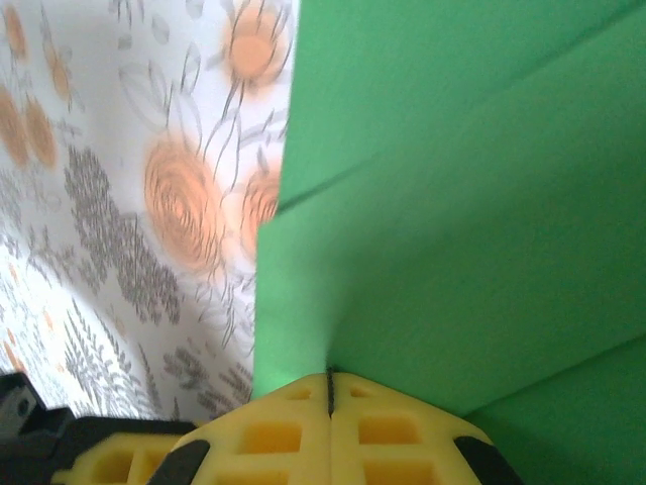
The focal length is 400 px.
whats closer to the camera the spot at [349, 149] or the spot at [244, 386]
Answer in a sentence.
The spot at [349, 149] and the spot at [244, 386] differ in depth, and the closer of them is the spot at [349, 149].
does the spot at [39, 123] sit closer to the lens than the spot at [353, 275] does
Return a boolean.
False
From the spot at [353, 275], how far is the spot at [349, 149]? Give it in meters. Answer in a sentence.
The spot at [353, 275] and the spot at [349, 149] are 0.024 metres apart.
